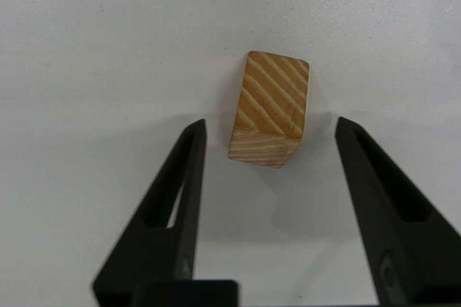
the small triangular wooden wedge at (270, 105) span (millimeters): 47
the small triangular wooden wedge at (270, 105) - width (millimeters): 26
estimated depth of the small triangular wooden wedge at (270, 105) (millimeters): 116
